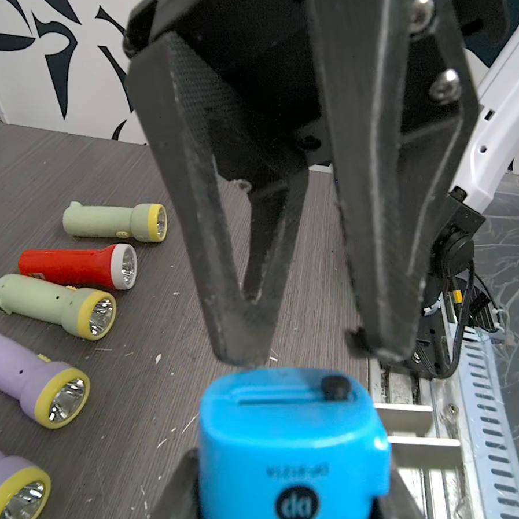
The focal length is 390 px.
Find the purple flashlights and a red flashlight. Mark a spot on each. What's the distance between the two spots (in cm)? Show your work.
Purple flashlights: pixel (24, 378), depth ≈ 32.3 cm
Red flashlight: pixel (78, 267), depth ≈ 41.5 cm
Gap across the image ≈ 8.4 cm
Depth gap = 41.5 − 32.3 = 9.2 cm
Distance = √(gap across the image² + depth gap²) = √(8.4² + 9.2²) = 12.5 cm
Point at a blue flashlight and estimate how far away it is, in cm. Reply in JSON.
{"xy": [289, 460], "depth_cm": 6.7}
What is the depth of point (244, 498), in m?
0.068
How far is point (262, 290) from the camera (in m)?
0.112
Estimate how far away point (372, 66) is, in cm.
7.2
